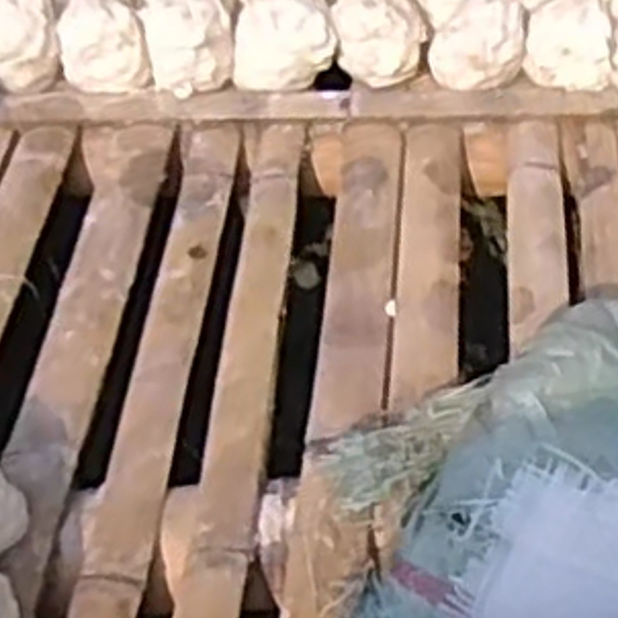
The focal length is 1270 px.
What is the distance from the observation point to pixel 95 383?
92.4cm

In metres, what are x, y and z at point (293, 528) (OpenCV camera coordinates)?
(-0.009, 0.140, 0.826)

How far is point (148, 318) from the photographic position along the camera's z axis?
0.970 m

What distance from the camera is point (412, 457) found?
830mm

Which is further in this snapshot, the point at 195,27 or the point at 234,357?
the point at 195,27

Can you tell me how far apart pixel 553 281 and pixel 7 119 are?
1.659 feet

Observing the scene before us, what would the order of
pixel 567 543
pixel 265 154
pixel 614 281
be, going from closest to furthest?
1. pixel 567 543
2. pixel 614 281
3. pixel 265 154

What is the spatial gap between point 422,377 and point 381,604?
202mm

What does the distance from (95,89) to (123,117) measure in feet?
0.137

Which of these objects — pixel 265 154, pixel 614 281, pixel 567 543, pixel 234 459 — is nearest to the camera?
pixel 567 543

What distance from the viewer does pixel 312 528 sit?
2.675 feet

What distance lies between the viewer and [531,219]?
1.007 metres

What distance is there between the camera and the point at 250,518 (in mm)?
834

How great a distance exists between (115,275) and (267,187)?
0.491 feet

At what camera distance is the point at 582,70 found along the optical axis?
109.4 centimetres

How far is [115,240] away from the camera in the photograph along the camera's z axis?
1.035 meters

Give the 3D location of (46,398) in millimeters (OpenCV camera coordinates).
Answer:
(-180, 61, 916)

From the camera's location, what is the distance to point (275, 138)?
1.110m

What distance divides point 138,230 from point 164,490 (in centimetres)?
26.3

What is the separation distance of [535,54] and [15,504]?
1.925ft

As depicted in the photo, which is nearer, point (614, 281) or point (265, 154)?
point (614, 281)

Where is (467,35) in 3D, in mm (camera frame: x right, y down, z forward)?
(138, -238, 1094)
